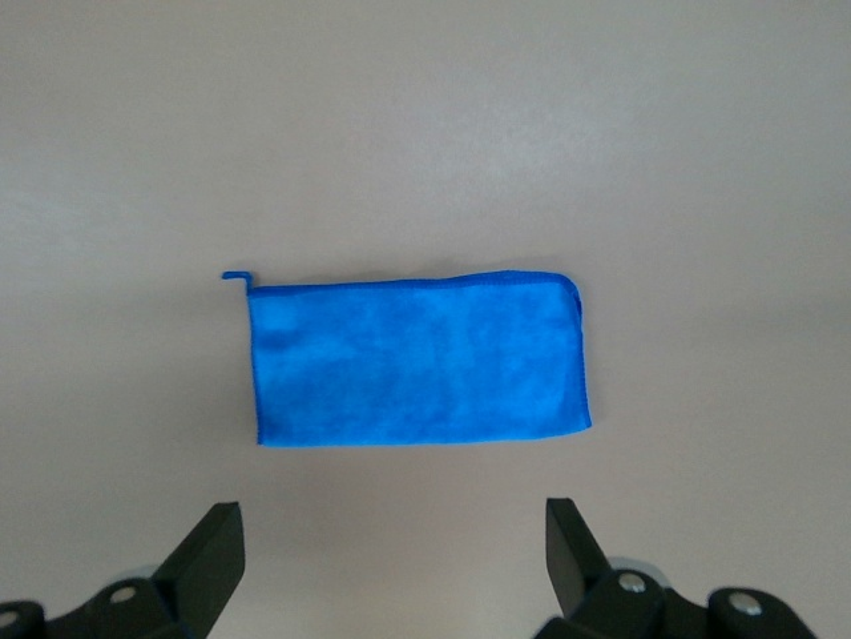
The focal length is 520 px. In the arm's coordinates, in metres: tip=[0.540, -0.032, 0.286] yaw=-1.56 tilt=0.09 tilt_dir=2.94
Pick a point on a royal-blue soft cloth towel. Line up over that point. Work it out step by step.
Royal-blue soft cloth towel: pixel (468, 358)
Spot straight below the gripper: (418, 324)
Error right in the image ≈ 0.043 m
Error up in the image ≈ -0.031 m
Image right, in the arm's axes = (cos(yaw), sin(yaw)) = (cos(-1.56), sin(-1.56)) = (0.011, -1.000)
Image up, in the arm's axes = (-sin(yaw), cos(yaw)) = (1.000, 0.011)
Move = error right × image right + error up × image up = 0.043 × (0.011, -1.000) + (-0.031) × (1.000, 0.011) = (-0.031, -0.043) m
Target = tip + move = (0.540, -0.032) + (-0.031, -0.043) = (0.509, -0.075) m
Distance to move = √((-0.031)² + (-0.043)²) = 0.053 m
Already lined up (within 0.02 m)? 0.053 ≥ 0.02, so no
